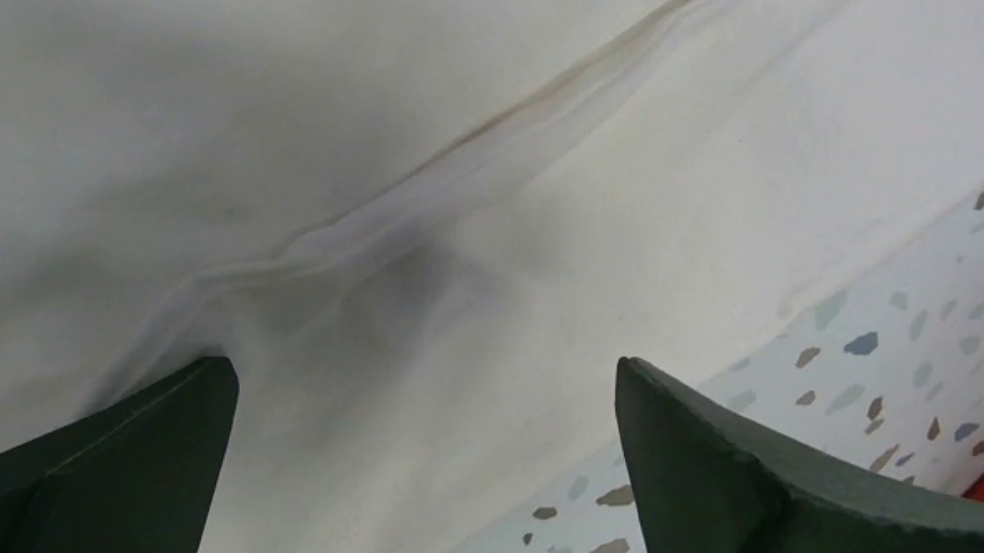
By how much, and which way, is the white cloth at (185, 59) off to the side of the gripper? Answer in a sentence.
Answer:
The horizontal offset in the image from the tool tip to the white cloth is 1.7 in left.
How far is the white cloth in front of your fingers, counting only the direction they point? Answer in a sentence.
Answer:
The forward offset of the white cloth from the gripper's fingertips along the gripper's axis is 1.1 in.
